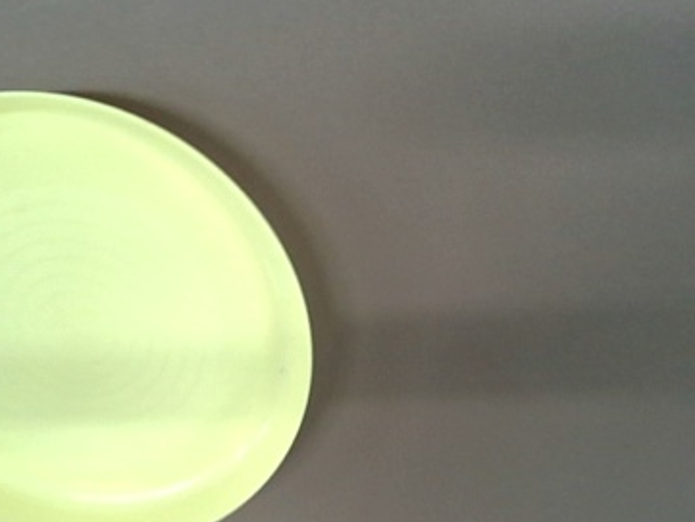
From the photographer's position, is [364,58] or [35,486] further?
[35,486]

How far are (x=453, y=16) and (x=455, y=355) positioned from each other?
0.394 ft

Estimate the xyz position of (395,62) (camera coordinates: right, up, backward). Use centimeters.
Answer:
(1.5, 6.3, -24.8)

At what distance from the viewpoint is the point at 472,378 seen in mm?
289

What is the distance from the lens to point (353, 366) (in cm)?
28.7

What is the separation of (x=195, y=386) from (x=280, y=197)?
8.3 cm

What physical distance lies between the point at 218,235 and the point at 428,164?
77 mm

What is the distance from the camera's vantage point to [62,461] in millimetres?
299

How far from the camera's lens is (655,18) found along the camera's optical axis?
9.61 inches

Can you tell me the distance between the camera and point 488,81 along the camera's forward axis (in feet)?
0.821

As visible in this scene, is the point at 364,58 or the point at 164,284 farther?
the point at 164,284

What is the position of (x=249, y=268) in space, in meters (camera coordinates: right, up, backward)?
(-0.036, -0.003, -0.269)

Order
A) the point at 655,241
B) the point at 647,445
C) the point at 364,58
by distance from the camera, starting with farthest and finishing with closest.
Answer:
the point at 647,445 > the point at 655,241 > the point at 364,58

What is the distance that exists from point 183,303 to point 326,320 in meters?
0.054

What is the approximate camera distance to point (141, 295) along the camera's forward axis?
0.898 ft

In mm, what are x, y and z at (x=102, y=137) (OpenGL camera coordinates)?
(-83, 42, -251)

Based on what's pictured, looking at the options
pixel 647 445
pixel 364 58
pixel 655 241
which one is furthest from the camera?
pixel 647 445

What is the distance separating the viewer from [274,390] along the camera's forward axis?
0.283 meters

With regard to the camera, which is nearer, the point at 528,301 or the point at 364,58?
the point at 364,58

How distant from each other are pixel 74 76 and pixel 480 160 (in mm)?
139

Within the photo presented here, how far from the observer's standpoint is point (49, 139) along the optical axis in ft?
0.825

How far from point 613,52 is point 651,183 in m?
0.046

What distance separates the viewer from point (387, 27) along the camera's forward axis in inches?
9.60
